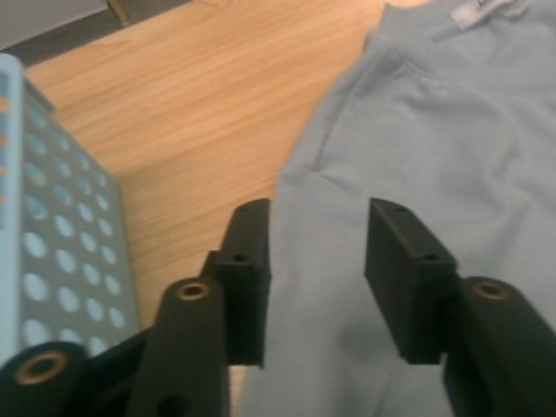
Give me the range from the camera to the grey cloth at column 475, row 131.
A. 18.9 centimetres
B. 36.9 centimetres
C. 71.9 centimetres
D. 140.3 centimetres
A. 18.9 centimetres
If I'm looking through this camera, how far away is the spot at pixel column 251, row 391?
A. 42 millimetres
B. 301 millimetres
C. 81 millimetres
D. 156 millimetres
D. 156 millimetres
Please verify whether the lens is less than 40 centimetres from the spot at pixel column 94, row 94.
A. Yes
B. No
A. Yes
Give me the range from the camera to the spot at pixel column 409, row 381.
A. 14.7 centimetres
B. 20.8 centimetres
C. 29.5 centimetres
A. 14.7 centimetres
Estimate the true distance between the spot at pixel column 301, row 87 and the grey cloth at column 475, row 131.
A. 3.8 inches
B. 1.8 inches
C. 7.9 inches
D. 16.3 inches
A. 3.8 inches
